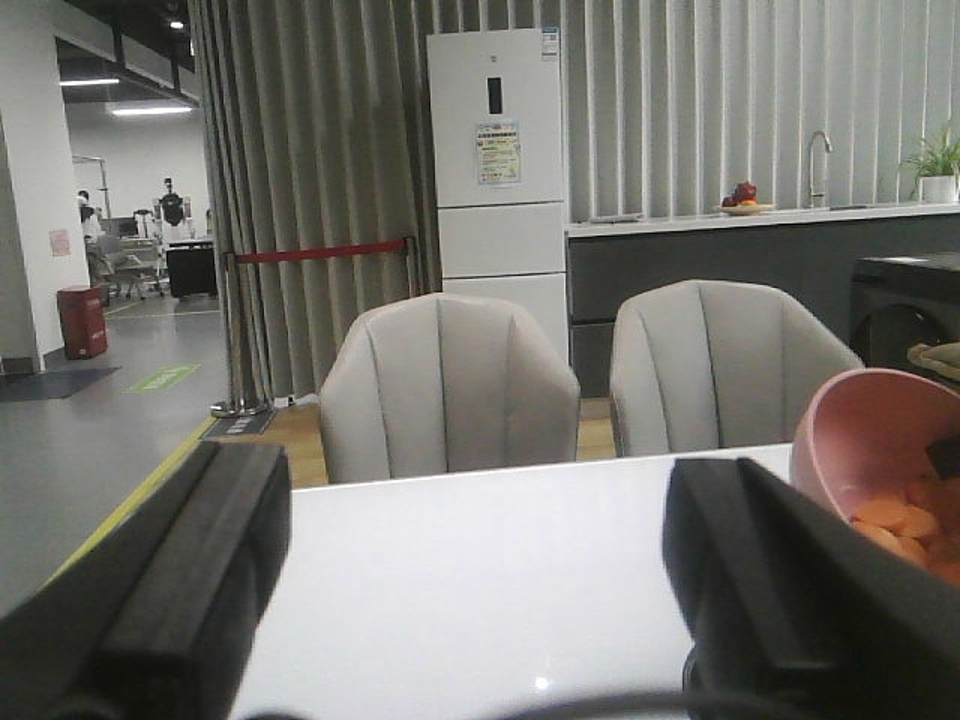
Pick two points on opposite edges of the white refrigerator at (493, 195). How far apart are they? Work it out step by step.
Actual size ≈ 55.5 cm
Endpoints: (439, 198), (563, 193)
Apparent size = √((563 − 439)² + (198 − 193)²) = 124 px
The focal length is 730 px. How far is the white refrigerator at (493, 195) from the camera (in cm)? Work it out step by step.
Depth = focal length × actual size / apparent size = 730 × 55.5 / 124 = 326.7 cm
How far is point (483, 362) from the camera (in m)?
1.425
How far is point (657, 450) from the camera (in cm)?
137.4
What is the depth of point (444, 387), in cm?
144.2
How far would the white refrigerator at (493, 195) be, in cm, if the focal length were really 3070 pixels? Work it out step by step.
Depth = focal length × actual size / apparent size = 3070 × 55.5 / 124 = 1374.1 cm
